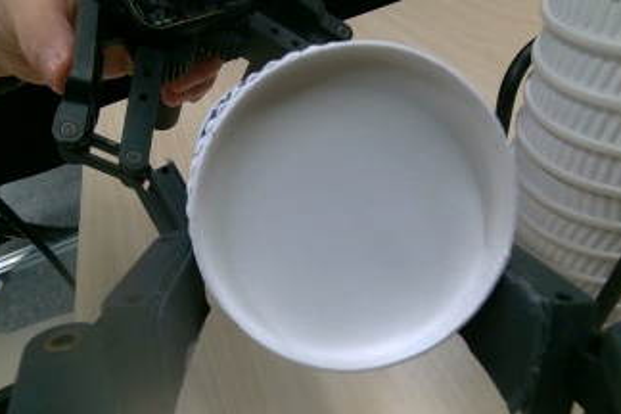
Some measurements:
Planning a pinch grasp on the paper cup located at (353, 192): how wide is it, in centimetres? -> roughly 5.9 centimetres
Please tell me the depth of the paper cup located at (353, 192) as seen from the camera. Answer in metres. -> roughly 0.077 metres
